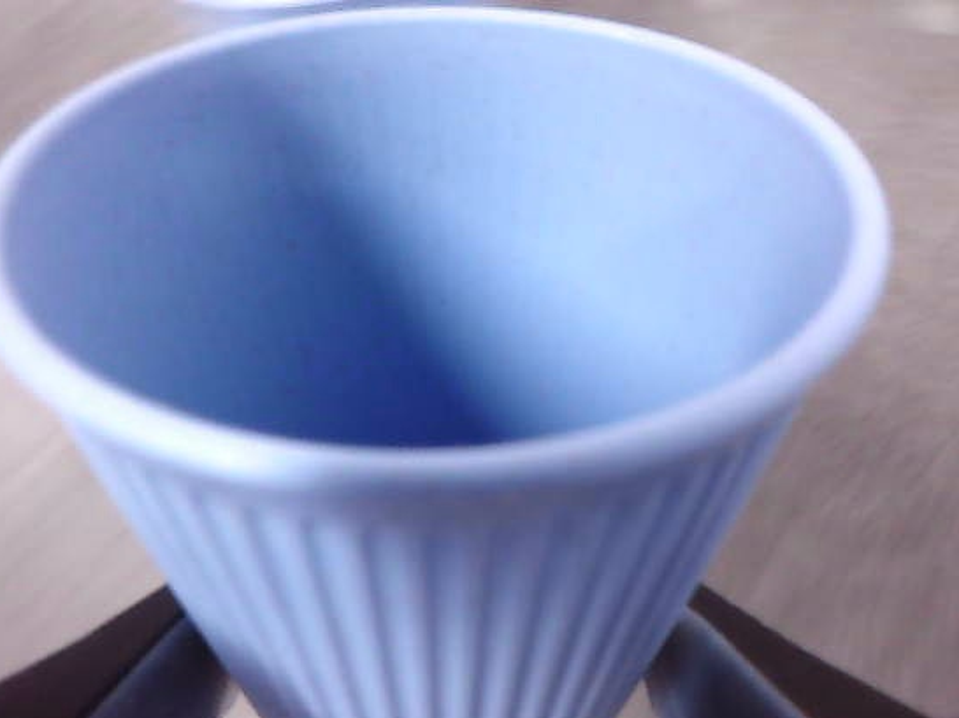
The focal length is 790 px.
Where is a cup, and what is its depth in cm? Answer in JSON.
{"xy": [445, 457], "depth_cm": 5.3}
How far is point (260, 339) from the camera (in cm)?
10.9
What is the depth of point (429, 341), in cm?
12.2
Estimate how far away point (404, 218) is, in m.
0.110
